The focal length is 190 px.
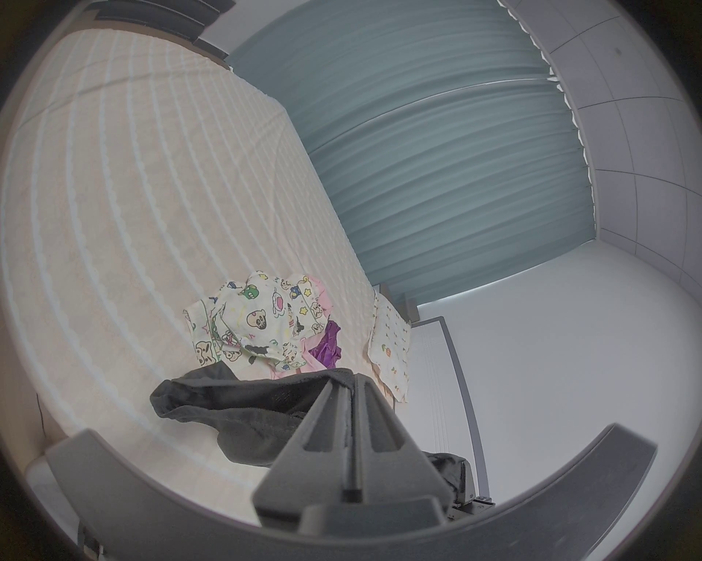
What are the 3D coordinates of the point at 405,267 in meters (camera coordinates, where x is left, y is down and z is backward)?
(-0.514, -0.114, -1.725)

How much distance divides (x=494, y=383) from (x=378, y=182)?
1.604 m

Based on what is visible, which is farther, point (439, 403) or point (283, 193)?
point (439, 403)

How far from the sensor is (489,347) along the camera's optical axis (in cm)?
102.3

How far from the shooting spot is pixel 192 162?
335mm

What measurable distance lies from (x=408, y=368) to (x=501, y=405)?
2.033 ft

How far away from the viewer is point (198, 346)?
273mm

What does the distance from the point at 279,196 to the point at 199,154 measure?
0.338m

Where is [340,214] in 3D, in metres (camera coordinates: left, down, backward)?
(0.085, -0.577, -1.608)

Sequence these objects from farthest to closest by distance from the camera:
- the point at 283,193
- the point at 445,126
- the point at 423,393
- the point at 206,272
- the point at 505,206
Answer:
the point at 505,206 > the point at 445,126 > the point at 423,393 > the point at 283,193 > the point at 206,272

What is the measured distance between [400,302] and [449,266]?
593mm

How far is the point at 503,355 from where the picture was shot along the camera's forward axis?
91.5 cm

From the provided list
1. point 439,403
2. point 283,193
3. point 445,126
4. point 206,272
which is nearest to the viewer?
point 206,272

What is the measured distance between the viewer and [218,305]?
324 millimetres

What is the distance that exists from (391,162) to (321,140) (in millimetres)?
611

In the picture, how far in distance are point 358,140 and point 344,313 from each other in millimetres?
1353

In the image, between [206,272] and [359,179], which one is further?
[359,179]

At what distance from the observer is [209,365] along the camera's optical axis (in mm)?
276

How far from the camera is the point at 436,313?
1.601m

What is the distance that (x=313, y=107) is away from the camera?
1.234 metres

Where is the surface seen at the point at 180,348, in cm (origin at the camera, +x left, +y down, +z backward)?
(28.5, 11.5, -24.1)

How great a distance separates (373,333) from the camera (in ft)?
3.502
